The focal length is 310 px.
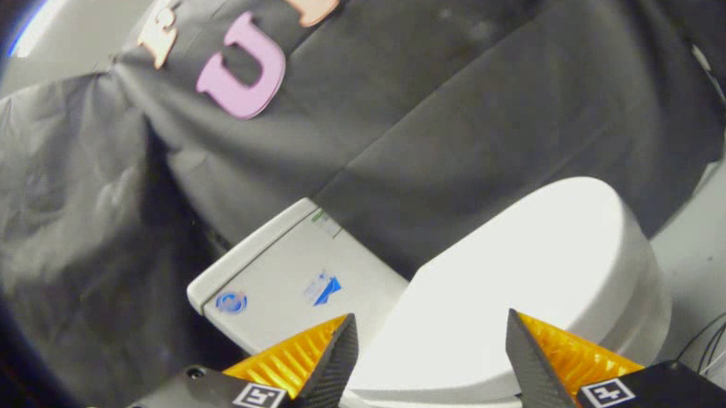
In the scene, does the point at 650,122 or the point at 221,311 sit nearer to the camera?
the point at 221,311

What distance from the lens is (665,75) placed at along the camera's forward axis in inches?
16.49

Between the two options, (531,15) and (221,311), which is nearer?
(221,311)

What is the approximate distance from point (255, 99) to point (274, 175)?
254mm

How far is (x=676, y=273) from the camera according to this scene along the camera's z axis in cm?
37.1

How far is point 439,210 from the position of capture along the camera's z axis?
0.728 meters

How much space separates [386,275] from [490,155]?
1.265ft

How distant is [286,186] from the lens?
0.843 metres

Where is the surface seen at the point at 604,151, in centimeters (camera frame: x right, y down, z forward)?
(56.0, -14.8, 55.0)

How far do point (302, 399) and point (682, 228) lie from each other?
0.853 m

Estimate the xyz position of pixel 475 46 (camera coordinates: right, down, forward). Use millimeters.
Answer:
(235, -420, 583)

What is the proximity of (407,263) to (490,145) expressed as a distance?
1.342 ft

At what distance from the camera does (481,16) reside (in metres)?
0.552

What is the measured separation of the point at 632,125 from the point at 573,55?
0.249 meters

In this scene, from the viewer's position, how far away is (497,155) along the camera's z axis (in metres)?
0.646

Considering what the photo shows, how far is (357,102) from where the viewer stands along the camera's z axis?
71.2 centimetres

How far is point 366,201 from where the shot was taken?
2.569ft

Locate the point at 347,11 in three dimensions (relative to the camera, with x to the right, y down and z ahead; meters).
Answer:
(-0.075, -0.544, 0.627)

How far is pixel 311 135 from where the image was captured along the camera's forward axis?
2.551 feet

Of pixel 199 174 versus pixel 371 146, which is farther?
pixel 199 174

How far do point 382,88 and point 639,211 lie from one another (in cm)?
74.8
